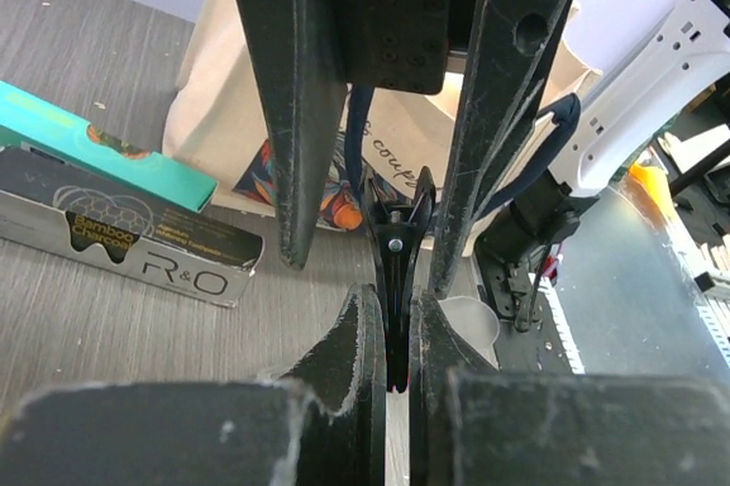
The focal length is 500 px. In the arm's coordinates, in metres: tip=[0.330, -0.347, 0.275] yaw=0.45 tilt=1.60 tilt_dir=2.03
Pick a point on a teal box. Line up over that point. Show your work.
Teal box: pixel (34, 124)
Where the gripper would land: (394, 295)
Offset right in the picture ≈ -0.192 m
Offset up in the picture ≈ 0.212 m
Picture right, in the arm's axes = (cos(yaw), sin(yaw)) = (cos(0.45), sin(0.45)) = (0.900, 0.435)
Picture up, in the arm's axes = (-sin(yaw), cos(yaw)) = (-0.435, 0.900)
Move = offset right · picture right + offset up · picture up = -0.192 · (0.900, 0.435) + 0.212 · (-0.435, 0.900) = (-0.265, 0.107) m
Target = tip + move = (0.330, -0.347) + (-0.265, 0.107) = (0.065, -0.240) m
Distance to move = √((-0.265)² + 0.107²) = 0.286 m
Lined up already (within 0.02 m)? 0.286 ≥ 0.02, so no
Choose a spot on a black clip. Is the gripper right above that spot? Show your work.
Black clip: pixel (397, 225)
Where the gripper would land: (394, 295)
Offset right in the picture ≈ -0.005 m
Offset up in the picture ≈ 0.017 m
Picture right, in the arm's axes = (cos(yaw), sin(yaw)) = (cos(0.45), sin(0.45)) = (0.900, 0.435)
Picture up, in the arm's axes = (-sin(yaw), cos(yaw)) = (-0.435, 0.900)
Move = offset right · picture right + offset up · picture up = -0.005 · (0.900, 0.435) + 0.017 · (-0.435, 0.900) = (-0.012, 0.013) m
Target = tip + move = (0.330, -0.347) + (-0.012, 0.013) = (0.318, -0.334) m
Distance to move = √((-0.012)² + 0.013²) = 0.018 m
Lined up (within 0.02 m)? 0.018 < 0.02, so yes
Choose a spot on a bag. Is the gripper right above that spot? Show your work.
Bag: pixel (215, 133)
Where the gripper would land: (394, 295)
Offset right in the picture ≈ -0.074 m
Offset up in the picture ≈ 0.237 m
Picture right, in the arm's axes = (cos(yaw), sin(yaw)) = (cos(0.45), sin(0.45)) = (0.900, 0.435)
Picture up, in the arm's axes = (-sin(yaw), cos(yaw)) = (-0.435, 0.900)
Move = offset right · picture right + offset up · picture up = -0.074 · (0.900, 0.435) + 0.237 · (-0.435, 0.900) = (-0.170, 0.181) m
Target = tip + move = (0.330, -0.347) + (-0.170, 0.181) = (0.160, -0.166) m
Distance to move = √((-0.170)² + 0.181²) = 0.248 m
Lined up (within 0.02 m)? 0.248 ≥ 0.02, so no
